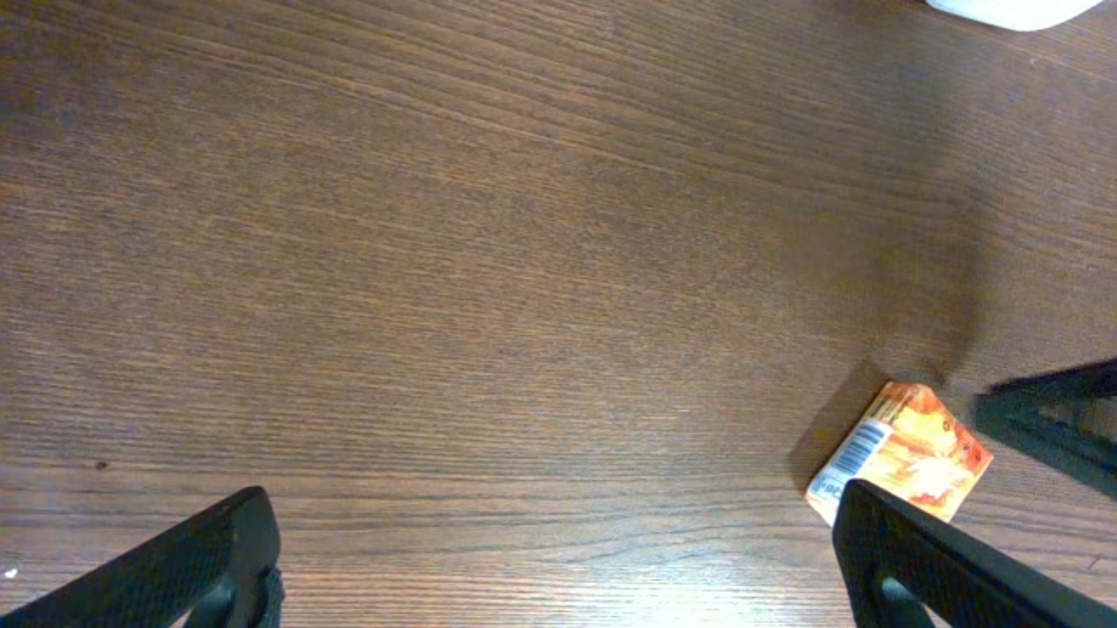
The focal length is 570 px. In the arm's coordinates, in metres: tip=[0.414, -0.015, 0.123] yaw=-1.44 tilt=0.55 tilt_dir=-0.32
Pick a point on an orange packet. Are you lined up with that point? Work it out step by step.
Orange packet: at (910, 450)
Where the gripper would land: (469, 410)
Gap right in the image ≈ 0.190 m
Gap up in the image ≈ -0.019 m
Image right, in the arm's axes = (cos(yaw), sin(yaw)) = (cos(-1.44), sin(-1.44)) = (0.130, -0.991)
Image up, in the arm's axes = (-sin(yaw), cos(yaw)) = (0.991, 0.130)
Move = gap right × image right + gap up × image up = 0.190 × (0.130, -0.991) + (-0.019) × (0.991, 0.130) = (0.006, -0.191) m
Target = tip + move = (0.414, -0.015) + (0.006, -0.191) = (0.420, -0.206) m
Length of the move = √(0.006² + (-0.191)²) = 0.191 m
Lined up (within 0.02 m)? 0.191 ≥ 0.02, so no
